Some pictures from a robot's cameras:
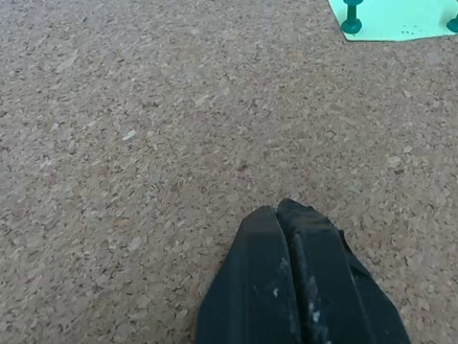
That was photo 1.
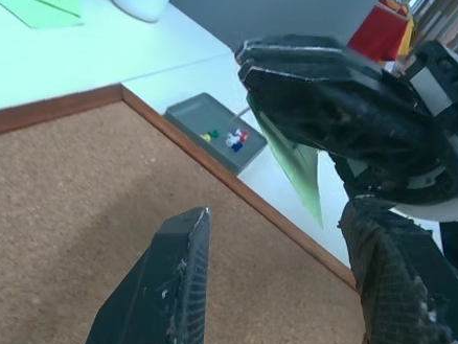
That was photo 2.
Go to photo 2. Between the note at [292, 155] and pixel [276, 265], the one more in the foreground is the note at [292, 155].
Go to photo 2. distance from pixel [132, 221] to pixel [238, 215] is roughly 9.1 centimetres
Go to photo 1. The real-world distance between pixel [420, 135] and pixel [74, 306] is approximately 10.6 centimetres.
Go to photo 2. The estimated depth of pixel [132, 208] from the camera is 26.0 centimetres.
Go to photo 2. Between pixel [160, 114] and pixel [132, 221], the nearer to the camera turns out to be pixel [132, 221].
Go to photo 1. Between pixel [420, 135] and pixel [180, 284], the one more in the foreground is pixel [180, 284].
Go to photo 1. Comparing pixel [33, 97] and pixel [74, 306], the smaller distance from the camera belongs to pixel [74, 306].
